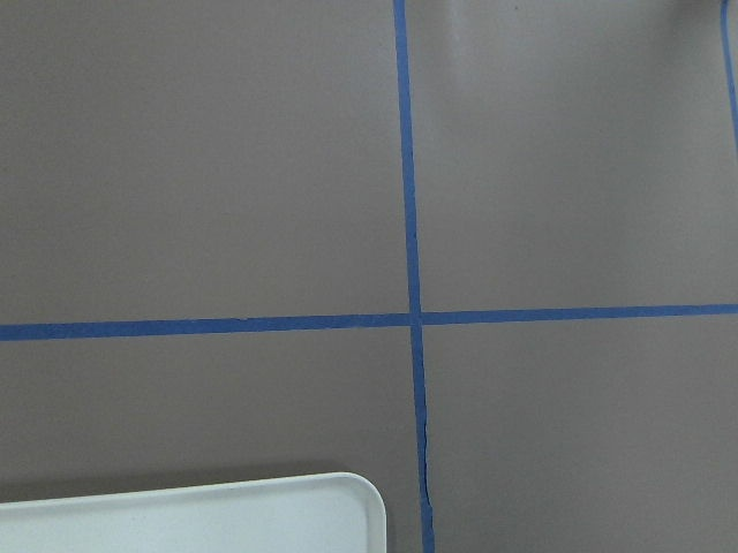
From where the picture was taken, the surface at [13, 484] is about 0.321 m away.
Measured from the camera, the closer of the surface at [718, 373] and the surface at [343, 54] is the surface at [343, 54].
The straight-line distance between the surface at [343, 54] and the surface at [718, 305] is 0.438 m.
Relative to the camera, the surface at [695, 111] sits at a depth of 0.559 m.
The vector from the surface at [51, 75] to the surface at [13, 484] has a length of 0.262 m.
